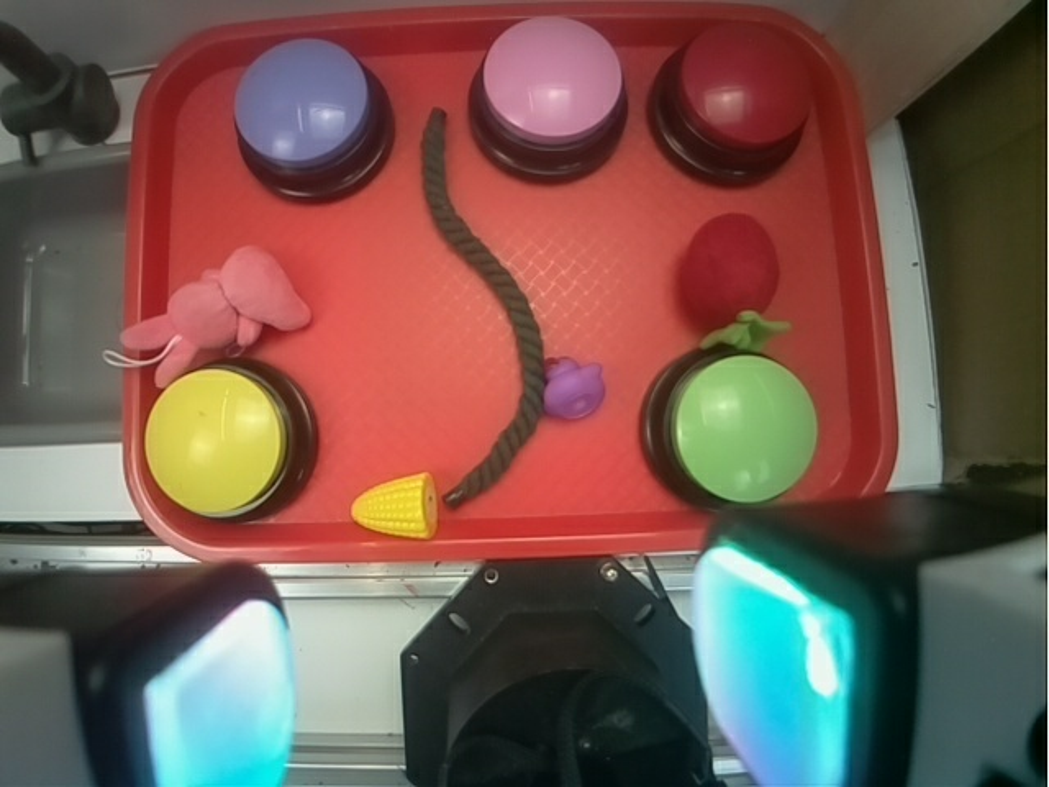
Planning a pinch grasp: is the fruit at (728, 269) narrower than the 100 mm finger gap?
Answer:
yep
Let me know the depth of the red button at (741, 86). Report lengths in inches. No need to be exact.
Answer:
around 10 in
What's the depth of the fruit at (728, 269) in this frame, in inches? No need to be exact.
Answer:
around 10 in
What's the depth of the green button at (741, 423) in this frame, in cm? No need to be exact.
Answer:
around 25 cm
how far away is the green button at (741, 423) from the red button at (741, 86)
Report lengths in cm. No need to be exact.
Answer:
around 17 cm
